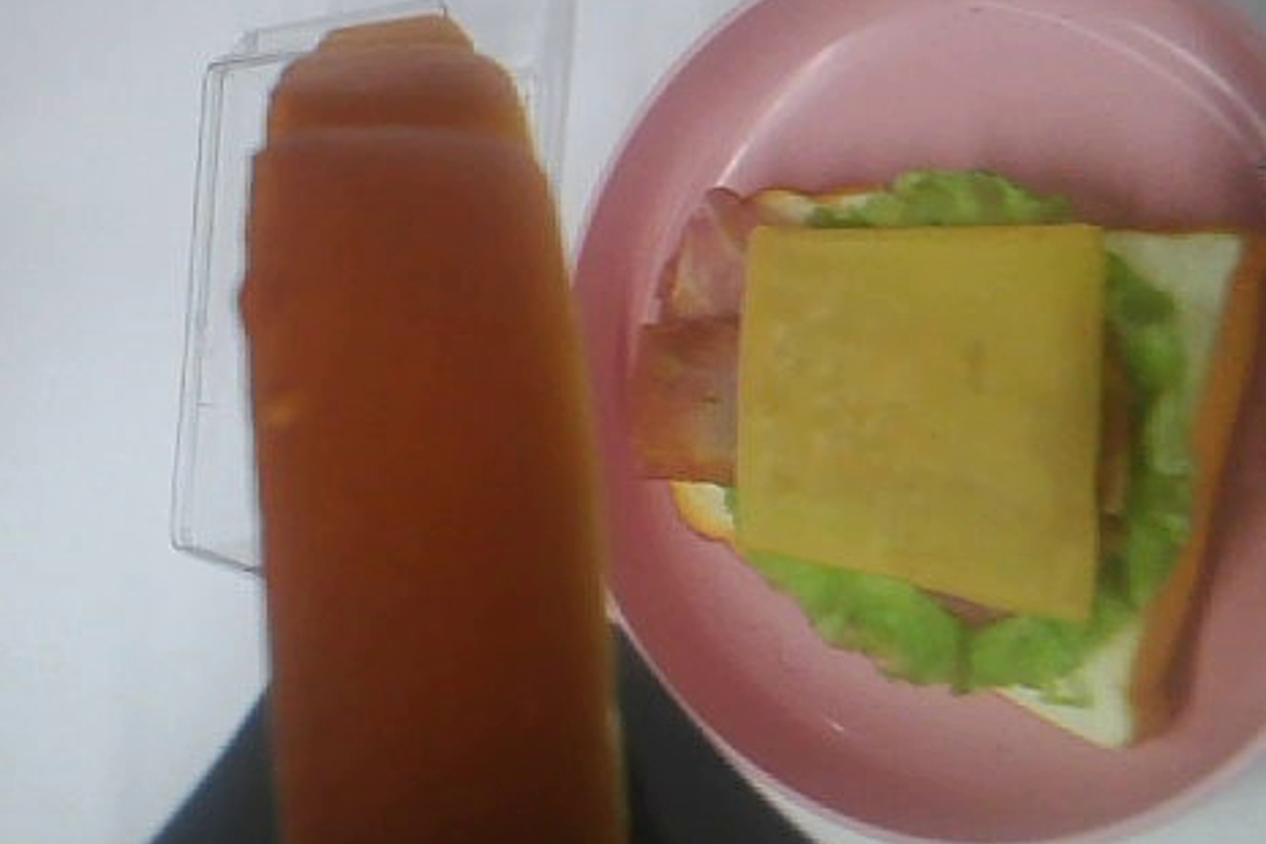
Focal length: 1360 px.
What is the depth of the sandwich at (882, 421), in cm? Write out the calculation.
Real size ≈ 13.4 cm
Edge pixels: (634, 365), (1213, 497)
Apparent size = √((1213 - 634)² + (497 - 365)²) = 594 px
Depth = focal length · real size / apparent size = 1360 · 13.4 / 594 = 30.7 cm
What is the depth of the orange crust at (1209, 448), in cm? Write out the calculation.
Real size ≈ 10.2 cm
Edge pixels: (1146, 735), (1257, 235)
Apparent size = √((1257 - 1146)² + (735 - 235)²) = 512 px
Depth = focal length · real size / apparent size = 1360 · 10.2 / 512 = 27.1 cm
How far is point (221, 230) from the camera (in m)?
0.557
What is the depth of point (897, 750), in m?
0.321
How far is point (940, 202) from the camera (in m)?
0.304
